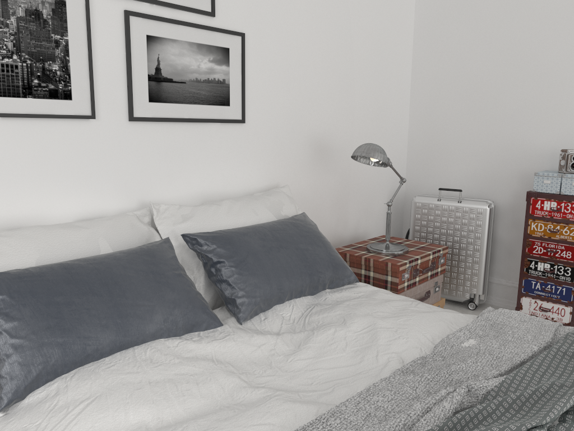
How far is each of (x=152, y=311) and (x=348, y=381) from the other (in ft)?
2.35

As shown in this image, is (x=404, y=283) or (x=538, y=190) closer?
(x=404, y=283)

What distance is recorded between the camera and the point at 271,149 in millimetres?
3019

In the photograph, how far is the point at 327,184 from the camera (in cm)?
347

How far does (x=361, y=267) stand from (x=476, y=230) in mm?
1081

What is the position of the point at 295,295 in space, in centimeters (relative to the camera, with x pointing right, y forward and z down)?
(4, 228, 37)

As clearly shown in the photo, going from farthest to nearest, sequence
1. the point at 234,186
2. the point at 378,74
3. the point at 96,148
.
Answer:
the point at 378,74 > the point at 234,186 > the point at 96,148

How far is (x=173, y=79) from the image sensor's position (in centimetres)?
244

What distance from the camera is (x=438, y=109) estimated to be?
3.99 m

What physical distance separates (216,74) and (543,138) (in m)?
2.35

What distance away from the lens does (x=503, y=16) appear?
3.58 m

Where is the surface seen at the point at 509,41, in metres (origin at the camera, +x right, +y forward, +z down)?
(1.60, 3.57, -1.24)

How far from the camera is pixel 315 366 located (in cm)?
175

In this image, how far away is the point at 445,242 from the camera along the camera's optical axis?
377 cm

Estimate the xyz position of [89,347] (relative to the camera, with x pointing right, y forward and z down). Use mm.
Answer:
(-619, 1561, 413)

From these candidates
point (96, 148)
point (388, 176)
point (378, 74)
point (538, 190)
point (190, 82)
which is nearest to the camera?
point (96, 148)

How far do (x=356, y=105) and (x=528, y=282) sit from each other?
1712 millimetres

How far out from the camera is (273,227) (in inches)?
95.7

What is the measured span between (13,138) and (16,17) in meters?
0.46

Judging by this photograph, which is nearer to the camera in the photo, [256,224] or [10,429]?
[10,429]

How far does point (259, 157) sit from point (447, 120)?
180cm

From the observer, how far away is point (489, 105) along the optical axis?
146 inches

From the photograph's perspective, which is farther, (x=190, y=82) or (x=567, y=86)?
(x=567, y=86)
